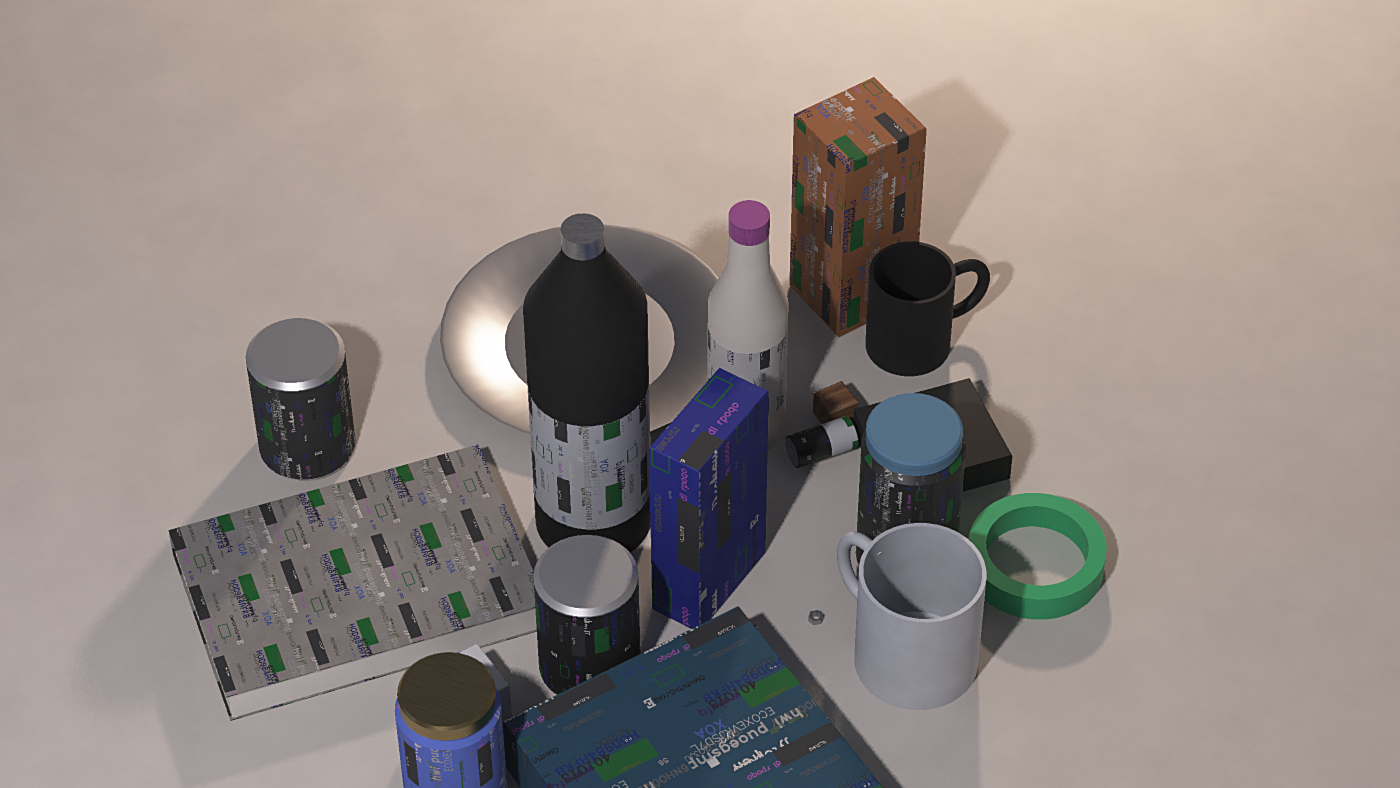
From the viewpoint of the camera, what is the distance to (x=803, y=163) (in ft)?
8.58

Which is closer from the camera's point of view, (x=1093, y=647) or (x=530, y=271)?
(x=1093, y=647)

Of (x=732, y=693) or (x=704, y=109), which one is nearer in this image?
(x=732, y=693)

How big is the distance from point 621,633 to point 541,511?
0.16 metres

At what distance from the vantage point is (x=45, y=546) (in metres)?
2.56

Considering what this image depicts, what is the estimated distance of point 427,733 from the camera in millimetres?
2280

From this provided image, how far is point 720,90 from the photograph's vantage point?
9.473 ft

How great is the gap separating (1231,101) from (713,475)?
2.376ft

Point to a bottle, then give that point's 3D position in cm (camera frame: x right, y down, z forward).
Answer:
(588, 392), at (-7.9, -0.1, 240.1)

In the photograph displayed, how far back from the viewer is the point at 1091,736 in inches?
95.90

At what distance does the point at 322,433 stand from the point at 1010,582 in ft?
1.73

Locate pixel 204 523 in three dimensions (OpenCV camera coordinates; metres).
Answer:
(-0.369, 0.096, 2.532)

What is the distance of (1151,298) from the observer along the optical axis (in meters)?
2.72

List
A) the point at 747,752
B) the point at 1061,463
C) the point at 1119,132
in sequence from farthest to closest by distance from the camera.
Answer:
the point at 1119,132
the point at 1061,463
the point at 747,752

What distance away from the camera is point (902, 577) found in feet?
8.12

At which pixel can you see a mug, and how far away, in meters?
(919, 589), 2.487 meters

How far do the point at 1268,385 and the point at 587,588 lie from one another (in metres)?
0.61

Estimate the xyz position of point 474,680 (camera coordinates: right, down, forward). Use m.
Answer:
(-0.152, 0.194, 2.300)

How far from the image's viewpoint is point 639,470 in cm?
249.2
